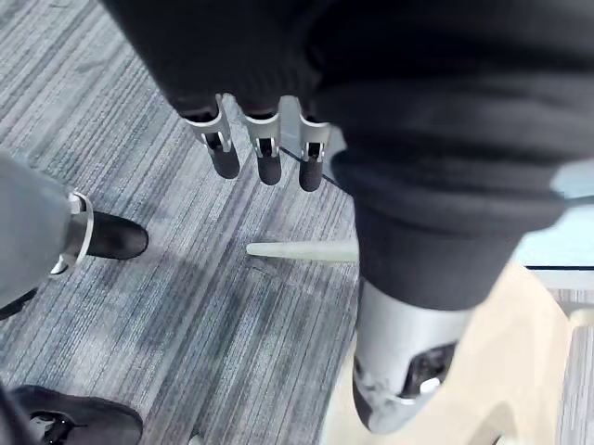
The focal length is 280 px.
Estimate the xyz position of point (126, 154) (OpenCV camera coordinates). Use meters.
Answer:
(-0.303, -0.131, 0.480)

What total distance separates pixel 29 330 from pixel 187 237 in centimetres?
25.1

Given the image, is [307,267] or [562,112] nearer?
[562,112]

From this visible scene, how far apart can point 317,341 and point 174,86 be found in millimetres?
609

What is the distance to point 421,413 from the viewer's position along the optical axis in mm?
195

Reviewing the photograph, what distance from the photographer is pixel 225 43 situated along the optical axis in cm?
4.7

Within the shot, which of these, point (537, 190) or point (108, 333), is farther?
point (108, 333)

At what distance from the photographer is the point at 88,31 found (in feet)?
1.595

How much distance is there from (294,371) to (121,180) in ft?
1.580

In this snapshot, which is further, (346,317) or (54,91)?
(346,317)

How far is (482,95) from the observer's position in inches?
1.50

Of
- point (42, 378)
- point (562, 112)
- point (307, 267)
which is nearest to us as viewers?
point (562, 112)

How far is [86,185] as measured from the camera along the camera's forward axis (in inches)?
17.76

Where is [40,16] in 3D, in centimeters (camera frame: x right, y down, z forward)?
(-44.7, -36.5, 46.2)

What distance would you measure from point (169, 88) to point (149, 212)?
0.481m

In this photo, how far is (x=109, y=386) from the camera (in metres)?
0.438

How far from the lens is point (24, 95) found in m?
0.438

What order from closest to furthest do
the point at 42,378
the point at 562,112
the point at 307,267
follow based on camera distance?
the point at 562,112 → the point at 42,378 → the point at 307,267

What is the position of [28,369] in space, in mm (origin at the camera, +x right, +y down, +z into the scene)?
(-395, 198, 397)

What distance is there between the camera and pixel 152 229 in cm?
48.3

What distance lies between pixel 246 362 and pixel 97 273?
0.969 feet

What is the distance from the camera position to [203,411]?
494 mm

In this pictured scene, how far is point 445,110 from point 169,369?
0.560 metres
